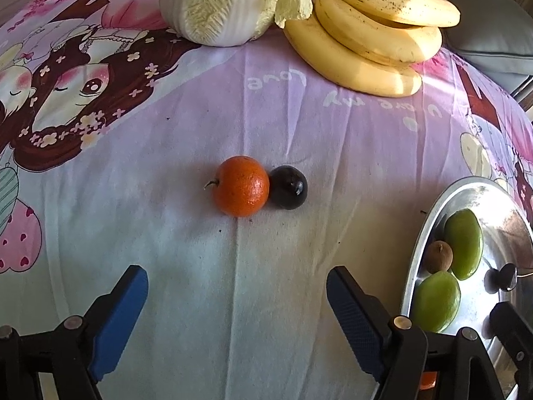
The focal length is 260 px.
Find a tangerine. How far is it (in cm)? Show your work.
Pixel: (240, 184)
Edges: (218, 208), (261, 165)
Span in pixels = √((261 - 218)² + (208 - 165)²) = 61 px
Actual span ≈ 3.5 cm
Depth = focal length · actual span / span in pixels = 260 · 3.5 / 61 = 14.9 cm
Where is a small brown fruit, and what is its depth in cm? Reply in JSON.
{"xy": [437, 257], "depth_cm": 14.6}
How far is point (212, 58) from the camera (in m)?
0.21
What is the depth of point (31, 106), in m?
0.20
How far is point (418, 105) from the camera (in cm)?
21.4
